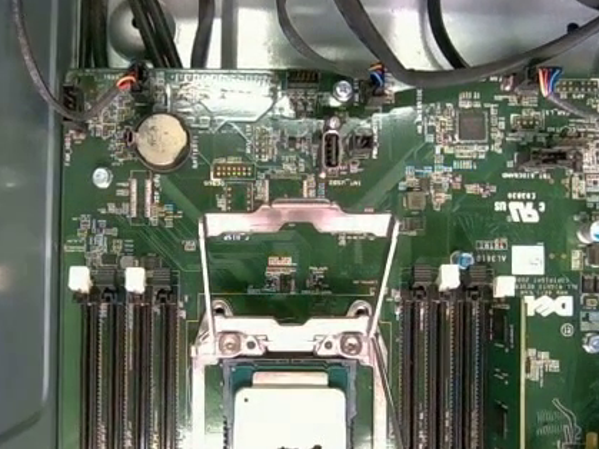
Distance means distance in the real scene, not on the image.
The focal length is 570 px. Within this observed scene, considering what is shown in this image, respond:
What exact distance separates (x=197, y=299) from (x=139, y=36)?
117 mm

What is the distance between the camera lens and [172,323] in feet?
0.721

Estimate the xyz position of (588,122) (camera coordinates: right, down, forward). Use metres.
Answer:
(0.118, -0.041, 0.242)

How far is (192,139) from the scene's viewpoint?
0.230 m

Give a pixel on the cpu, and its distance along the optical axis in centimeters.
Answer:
(288,419), 21.3 centimeters

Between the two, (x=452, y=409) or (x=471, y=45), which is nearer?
(x=452, y=409)

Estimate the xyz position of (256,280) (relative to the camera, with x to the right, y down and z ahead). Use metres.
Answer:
(-0.017, 0.023, 0.226)

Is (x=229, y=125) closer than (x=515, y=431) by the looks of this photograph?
No

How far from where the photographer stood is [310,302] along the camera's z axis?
0.226 meters

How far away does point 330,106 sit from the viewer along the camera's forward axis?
9.27 inches

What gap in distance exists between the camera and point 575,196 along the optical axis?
239mm

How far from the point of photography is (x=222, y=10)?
0.252 metres

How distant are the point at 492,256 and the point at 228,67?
136mm

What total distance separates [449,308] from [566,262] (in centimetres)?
5.4

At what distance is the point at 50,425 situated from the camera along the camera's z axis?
8.28 inches

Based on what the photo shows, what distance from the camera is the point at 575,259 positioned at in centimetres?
23.6

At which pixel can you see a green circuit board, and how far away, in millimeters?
[461, 205], 235 millimeters

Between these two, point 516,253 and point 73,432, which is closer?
point 73,432

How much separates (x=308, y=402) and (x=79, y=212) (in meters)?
0.118

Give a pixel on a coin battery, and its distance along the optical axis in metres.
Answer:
(162, 139), 0.223 metres
